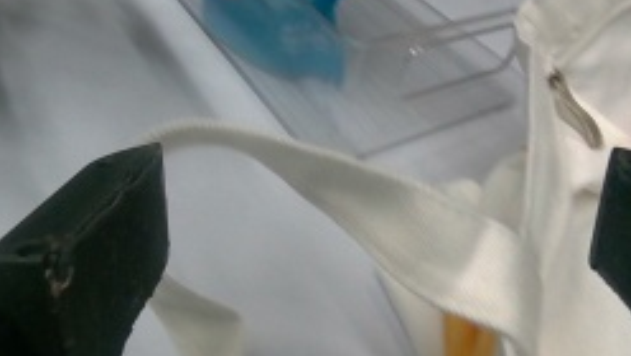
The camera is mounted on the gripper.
Q: Calculate the distance from the white tote strap located at [385, 212] to the spot at pixel [207, 316]. Give it in mm. Answer "absent" if you can't see it.
A: 72
Q: I'm trying to tell which is farther from the camera, the spot at pixel [454, 90] or the spot at pixel [619, 212].
A: spot at pixel [454, 90]
